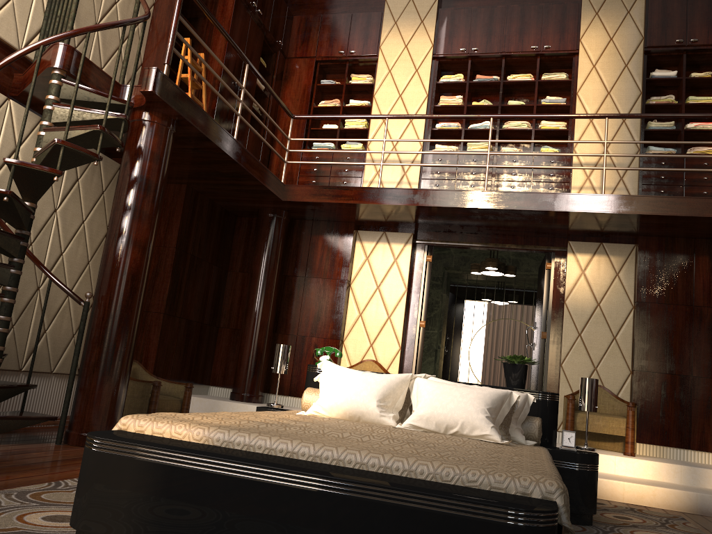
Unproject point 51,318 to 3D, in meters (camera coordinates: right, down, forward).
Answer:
(-2.25, 0.38, 4.57)

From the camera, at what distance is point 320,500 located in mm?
1609

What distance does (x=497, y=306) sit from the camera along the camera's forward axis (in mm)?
7790

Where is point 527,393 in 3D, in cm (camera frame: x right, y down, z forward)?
(95, 70, 341)

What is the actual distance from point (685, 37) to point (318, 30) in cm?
386

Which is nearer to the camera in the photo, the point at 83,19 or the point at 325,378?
the point at 325,378

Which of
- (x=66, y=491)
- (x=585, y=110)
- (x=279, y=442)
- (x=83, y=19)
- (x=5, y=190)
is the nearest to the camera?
(x=279, y=442)

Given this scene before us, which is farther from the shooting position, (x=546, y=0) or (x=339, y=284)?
(x=546, y=0)

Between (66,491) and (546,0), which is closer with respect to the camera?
(66,491)

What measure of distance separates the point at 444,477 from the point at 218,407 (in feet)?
13.8

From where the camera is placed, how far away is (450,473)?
1772 millimetres

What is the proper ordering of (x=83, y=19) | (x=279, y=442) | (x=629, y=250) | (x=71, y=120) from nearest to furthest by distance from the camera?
(x=279, y=442) < (x=71, y=120) < (x=83, y=19) < (x=629, y=250)

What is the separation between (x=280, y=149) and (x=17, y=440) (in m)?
4.19

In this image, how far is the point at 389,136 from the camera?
6.59 metres

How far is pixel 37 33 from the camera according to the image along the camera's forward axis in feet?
14.1

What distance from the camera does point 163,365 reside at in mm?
5568

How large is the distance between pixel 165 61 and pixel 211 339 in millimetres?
3156

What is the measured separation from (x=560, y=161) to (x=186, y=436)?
5.09m

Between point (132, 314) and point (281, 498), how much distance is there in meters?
2.67

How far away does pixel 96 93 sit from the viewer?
3.85 meters

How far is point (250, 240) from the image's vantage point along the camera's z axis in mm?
6644

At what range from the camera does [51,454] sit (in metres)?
3.36

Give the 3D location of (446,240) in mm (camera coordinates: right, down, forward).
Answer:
(928, -274, 6309)
